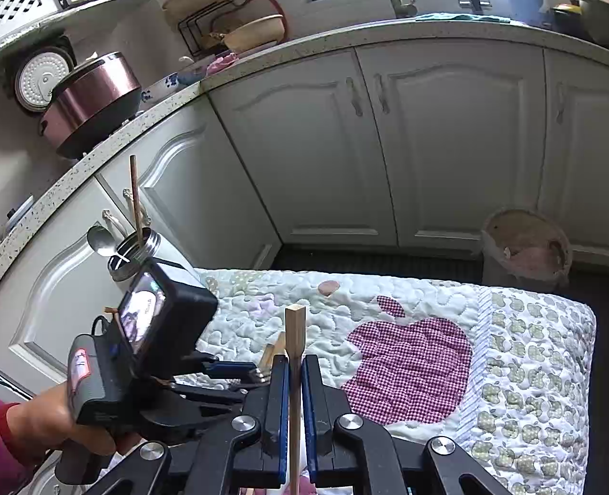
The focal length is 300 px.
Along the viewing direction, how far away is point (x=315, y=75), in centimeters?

The camera is 65.8 cm from point (x=315, y=75).

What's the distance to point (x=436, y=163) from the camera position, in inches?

The camera is 28.3 in from point (x=436, y=163).

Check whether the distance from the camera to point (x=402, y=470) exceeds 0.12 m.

no

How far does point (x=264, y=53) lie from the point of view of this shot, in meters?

0.626 m or so.

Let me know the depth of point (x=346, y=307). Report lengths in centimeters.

31.3 cm.

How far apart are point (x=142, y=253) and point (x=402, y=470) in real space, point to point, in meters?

I'd say 0.346 m.

